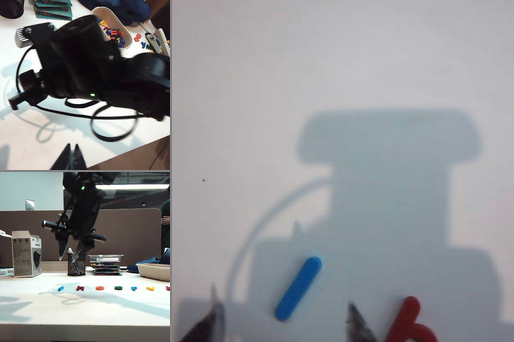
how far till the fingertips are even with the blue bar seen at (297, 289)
0.057 metres.
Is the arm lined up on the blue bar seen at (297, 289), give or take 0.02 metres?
No.
